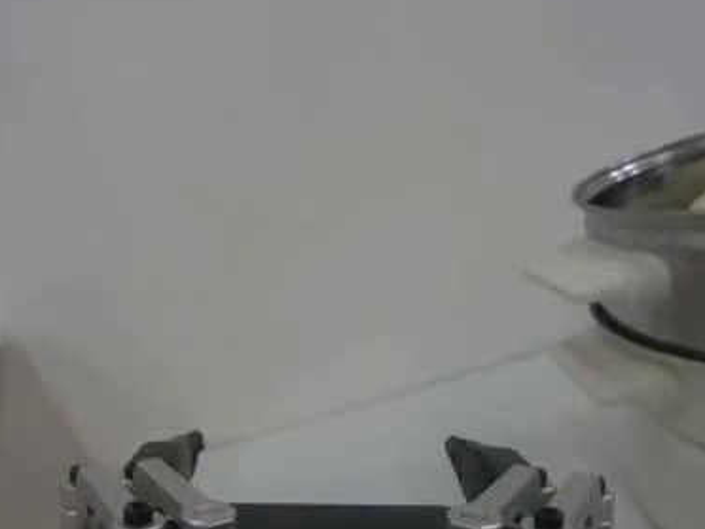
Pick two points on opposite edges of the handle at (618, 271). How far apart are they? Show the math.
True size ≈ 7.7 cm
Edge pixels: (527, 271), (668, 271)
Size in the image = 668 - 527 = 141 px
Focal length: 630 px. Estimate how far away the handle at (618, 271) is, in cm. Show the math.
Depth = focal length × true size / size in the image = 630 × 7.7 / 141 = 34.4 cm
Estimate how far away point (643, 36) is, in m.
0.61
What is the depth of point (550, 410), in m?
0.57
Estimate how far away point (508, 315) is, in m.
0.68
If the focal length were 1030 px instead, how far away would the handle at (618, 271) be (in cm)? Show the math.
Depth = focal length × true size / size in the image = 1030 × 7.7 / 141 = 56.2 cm
